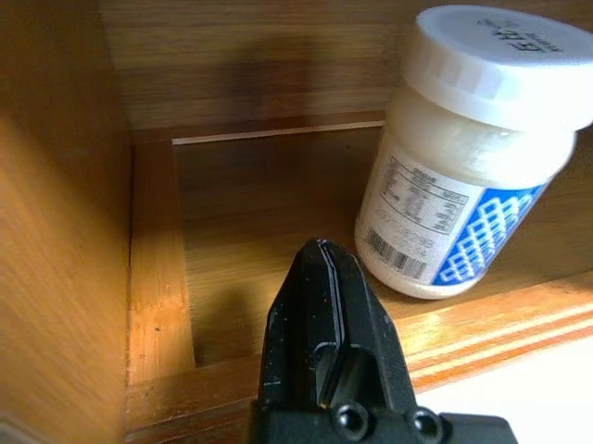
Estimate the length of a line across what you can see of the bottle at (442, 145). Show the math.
Real size ≈ 5.4 cm
Edge pixels: (383, 127), (551, 179)
Size in the image = sqrt((551 - 383)^2 + (179 - 127)^2) = 176 px
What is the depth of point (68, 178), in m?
0.095
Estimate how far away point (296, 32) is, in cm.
20.7
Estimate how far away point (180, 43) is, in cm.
19.6
